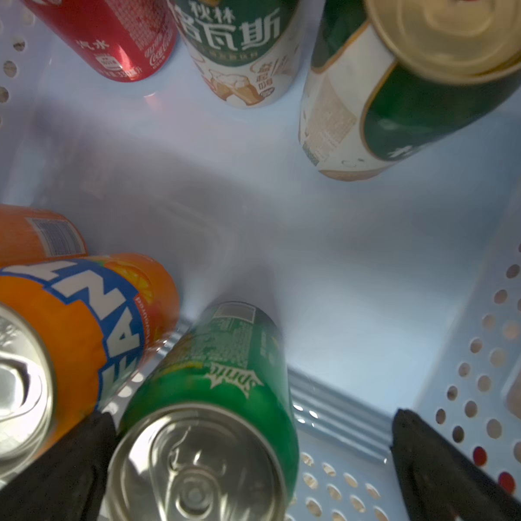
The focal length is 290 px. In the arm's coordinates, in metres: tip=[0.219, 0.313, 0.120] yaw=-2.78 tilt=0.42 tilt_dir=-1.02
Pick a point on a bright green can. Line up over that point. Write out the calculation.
Bright green can: pixel (207, 384)
Where the gripper would land: (255, 426)
Error right in the picture ~ -0.013 m
Error up in the picture ~ 0.017 m
Picture right, in the arm's axes = (cos(yaw), sin(yaw)) = (cos(-2.78), sin(-2.78)) = (-0.935, -0.354)
Picture up, in the arm's axes = (-sin(yaw), cos(yaw)) = (0.354, -0.935)
Move = error right * picture right + error up * picture up = -0.013 * (-0.935, -0.354) + 0.017 * (0.354, -0.935) = (0.018, -0.011) m
Target = tip + move = (0.219, 0.313) + (0.018, -0.011) = (0.237, 0.302) m
Distance to move = sqrt(0.018**2 + (-0.011)**2) = 0.021 m
Lined up before moving (within 0.02 m)? 0.021 >= 0.02, so no
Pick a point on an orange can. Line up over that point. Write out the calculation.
Orange can: pixel (45, 325)
Where the gripper would land: (255, 426)
Error right in the picture ~ -0.064 m
Error up in the picture ~ 0.032 m
Picture right, in the arm's axes = (cos(yaw), sin(yaw)) = (cos(-2.78), sin(-2.78)) = (-0.935, -0.354)
Picture up, in the arm's axes = (-sin(yaw), cos(yaw)) = (0.354, -0.935)
Move = error right * picture right + error up * picture up = -0.064 * (-0.935, -0.354) + 0.032 * (0.354, -0.935) = (0.071, -0.007) m
Target = tip + move = (0.219, 0.313) + (0.071, -0.007) = (0.290, 0.306) m
Distance to move = sqrt(0.071**2 + (-0.007)**2) = 0.071 m
Lined up before moving (within 0.02 m)? 0.071 >= 0.02, so no
